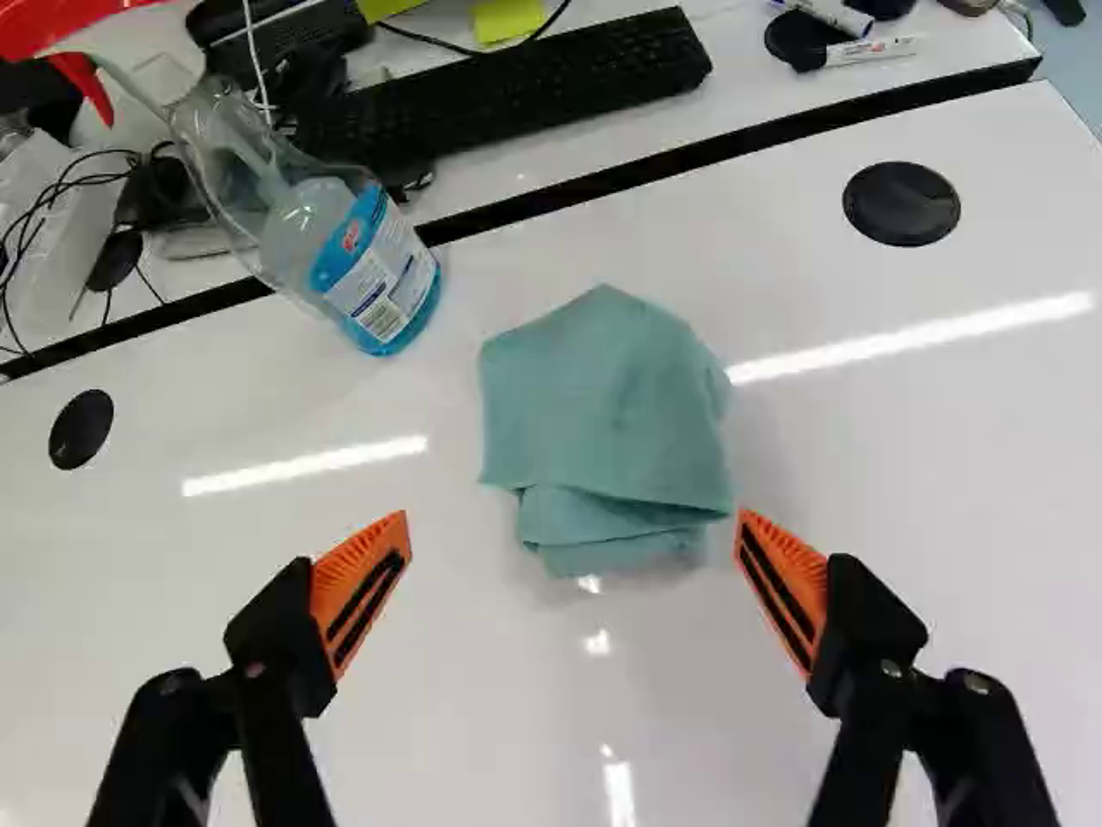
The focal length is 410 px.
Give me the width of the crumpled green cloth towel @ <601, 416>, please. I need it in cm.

18.3 centimetres.

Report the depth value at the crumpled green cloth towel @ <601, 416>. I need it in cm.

27.4 centimetres.

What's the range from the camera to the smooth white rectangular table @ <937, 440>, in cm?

28.7 centimetres.

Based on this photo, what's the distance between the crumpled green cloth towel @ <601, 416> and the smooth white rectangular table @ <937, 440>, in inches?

9.4 inches.

